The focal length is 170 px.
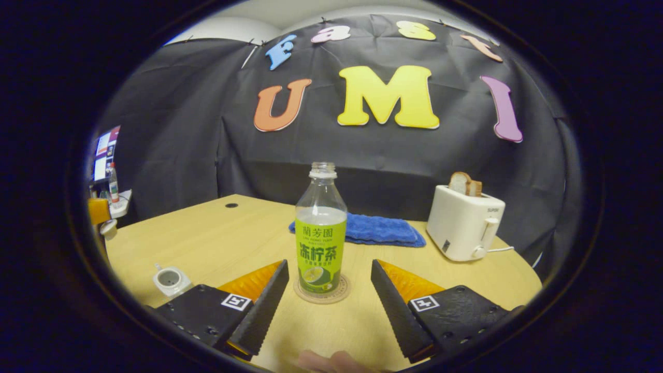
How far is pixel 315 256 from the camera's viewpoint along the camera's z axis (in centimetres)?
19.4

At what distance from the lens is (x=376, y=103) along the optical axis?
0.502m

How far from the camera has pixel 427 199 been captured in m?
0.500

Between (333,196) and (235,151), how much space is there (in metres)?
0.819

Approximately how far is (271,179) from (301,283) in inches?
22.81

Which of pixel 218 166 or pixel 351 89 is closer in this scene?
pixel 351 89

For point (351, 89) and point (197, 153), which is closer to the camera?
point (351, 89)

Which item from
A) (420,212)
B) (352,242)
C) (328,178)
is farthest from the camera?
(420,212)

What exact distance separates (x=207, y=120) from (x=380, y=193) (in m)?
1.061

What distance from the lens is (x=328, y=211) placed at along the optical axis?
192 mm

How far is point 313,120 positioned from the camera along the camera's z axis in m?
0.601

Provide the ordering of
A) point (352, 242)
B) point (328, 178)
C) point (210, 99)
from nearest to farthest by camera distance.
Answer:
point (328, 178) → point (352, 242) → point (210, 99)

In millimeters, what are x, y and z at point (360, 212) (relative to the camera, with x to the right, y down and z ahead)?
(101, 91, 596)

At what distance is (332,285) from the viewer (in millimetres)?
210

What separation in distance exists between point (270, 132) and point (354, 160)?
16.50 inches

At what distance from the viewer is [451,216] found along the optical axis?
30.3 cm

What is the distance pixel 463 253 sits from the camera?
0.258 metres

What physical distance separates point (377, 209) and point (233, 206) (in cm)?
56.0

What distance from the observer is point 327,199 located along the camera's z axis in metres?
0.196

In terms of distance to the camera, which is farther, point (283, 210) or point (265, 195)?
point (265, 195)

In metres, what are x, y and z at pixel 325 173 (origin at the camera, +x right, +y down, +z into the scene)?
(-0.009, -0.023, 0.196)

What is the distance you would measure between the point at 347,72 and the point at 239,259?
0.787m

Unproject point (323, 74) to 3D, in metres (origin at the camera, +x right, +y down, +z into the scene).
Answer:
(-0.039, -0.576, 0.560)
